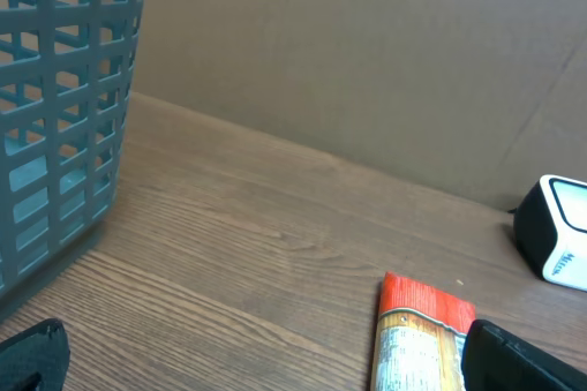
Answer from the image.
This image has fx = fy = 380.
To center the gripper's aim on the basket at [10, 69], which vertical direction in the camera picture? Tell me briefly.
Nudge it up.

Side of the basket at [10, 69] with respect to the end effector: left or right? Tell me briefly.
Looks like left.

How far forward, along the gripper's axis, is the basket at [10, 69] from the tips of the jaws? Tell me briefly.
4.4 inches.

